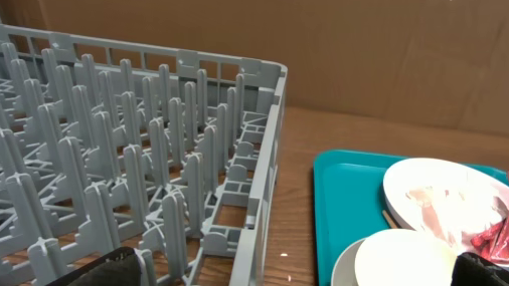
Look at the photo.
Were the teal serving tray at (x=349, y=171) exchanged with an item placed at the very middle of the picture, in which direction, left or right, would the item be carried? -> right
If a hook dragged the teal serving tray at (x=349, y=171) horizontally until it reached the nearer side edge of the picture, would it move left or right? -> right
